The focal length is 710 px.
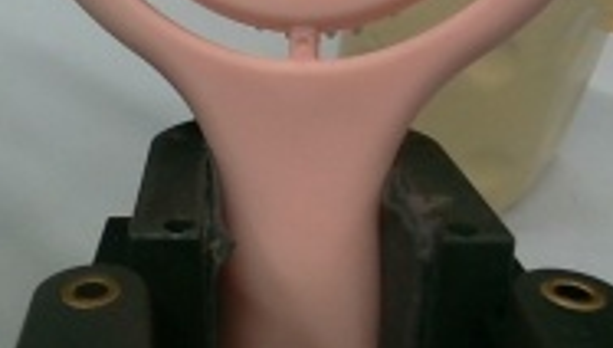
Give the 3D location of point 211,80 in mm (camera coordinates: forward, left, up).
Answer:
(78, 11, 10)

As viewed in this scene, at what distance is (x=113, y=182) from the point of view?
299 mm

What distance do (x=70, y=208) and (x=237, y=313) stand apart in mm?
220

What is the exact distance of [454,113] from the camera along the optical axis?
0.850 ft

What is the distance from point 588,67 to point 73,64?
240mm

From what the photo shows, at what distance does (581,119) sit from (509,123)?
0.116m

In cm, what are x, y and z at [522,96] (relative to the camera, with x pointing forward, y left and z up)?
(24.8, -7.1, 2.6)

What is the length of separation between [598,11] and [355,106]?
19.1cm

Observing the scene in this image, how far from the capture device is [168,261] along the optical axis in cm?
7.1

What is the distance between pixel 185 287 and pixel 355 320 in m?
0.023

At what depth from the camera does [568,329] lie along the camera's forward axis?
0.071 metres

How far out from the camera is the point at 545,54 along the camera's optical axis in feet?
0.779

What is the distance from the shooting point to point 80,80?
1.145 ft

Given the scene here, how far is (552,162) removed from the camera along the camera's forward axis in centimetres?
33.0

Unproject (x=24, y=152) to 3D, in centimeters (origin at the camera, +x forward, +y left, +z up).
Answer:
(30.8, 12.7, 0.9)

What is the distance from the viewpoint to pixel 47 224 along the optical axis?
0.914ft

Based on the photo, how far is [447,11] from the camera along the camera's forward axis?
238 millimetres
